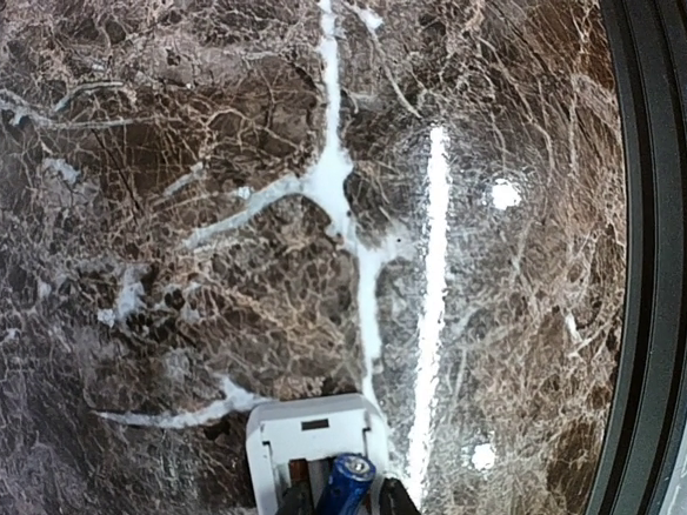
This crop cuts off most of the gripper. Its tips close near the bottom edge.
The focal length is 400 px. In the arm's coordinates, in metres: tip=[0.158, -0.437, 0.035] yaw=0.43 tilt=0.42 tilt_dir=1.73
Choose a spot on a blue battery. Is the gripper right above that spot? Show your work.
Blue battery: at (353, 473)
Spot straight below the gripper: (346, 497)
Gap right in the image ≈ 0.001 m
Gap up in the image ≈ 0.007 m
Image right, in the arm's axes = (cos(yaw), sin(yaw)) = (cos(0.43), sin(0.43)) = (0.909, 0.417)
Image up, in the arm's axes = (-sin(yaw), cos(yaw)) = (-0.417, 0.909)
Move = gap right · image right + gap up · image up = 0.001 · (0.909, 0.417) + 0.007 · (-0.417, 0.909) = (-0.002, 0.007) m
New position = tip + move = (0.158, -0.437) + (-0.002, 0.007) = (0.156, -0.430) m
Distance to move = √((-0.002)² + 0.007²) = 0.007 m
Lined up (within 0.02 m)? 0.007 < 0.02, so yes
